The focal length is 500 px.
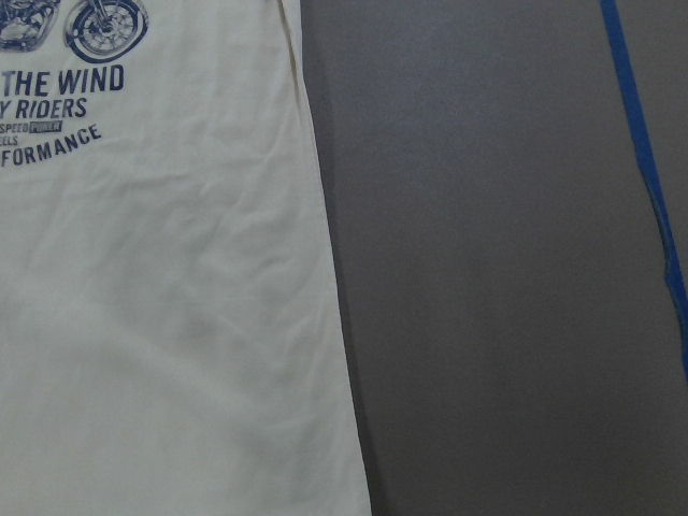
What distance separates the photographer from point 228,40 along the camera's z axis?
30.4cm

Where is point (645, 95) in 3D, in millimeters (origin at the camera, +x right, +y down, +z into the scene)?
(175, -94, 289)

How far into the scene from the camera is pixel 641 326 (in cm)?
25.4

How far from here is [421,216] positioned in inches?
10.72

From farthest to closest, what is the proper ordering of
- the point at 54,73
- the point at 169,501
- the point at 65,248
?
1. the point at 54,73
2. the point at 65,248
3. the point at 169,501

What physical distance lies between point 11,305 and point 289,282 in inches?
5.80

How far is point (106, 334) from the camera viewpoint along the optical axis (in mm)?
257

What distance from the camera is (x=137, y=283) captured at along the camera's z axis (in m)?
0.26

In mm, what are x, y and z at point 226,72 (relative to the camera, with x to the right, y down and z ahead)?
(-71, -110, 298)

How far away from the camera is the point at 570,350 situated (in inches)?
9.92

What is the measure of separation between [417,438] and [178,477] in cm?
11.6

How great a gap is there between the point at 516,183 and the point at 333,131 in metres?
0.11

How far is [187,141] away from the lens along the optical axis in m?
0.29

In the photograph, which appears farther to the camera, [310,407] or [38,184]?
[38,184]

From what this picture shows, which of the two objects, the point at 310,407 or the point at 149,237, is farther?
the point at 149,237

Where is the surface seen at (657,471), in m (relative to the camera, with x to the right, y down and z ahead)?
(0.149, 0.103, 0.236)

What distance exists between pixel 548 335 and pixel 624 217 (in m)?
0.08

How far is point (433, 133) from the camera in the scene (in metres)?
0.28

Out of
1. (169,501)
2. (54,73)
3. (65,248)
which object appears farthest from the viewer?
(54,73)

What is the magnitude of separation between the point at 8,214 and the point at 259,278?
0.15m

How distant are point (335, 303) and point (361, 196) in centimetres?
6.2

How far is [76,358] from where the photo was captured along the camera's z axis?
0.25 m
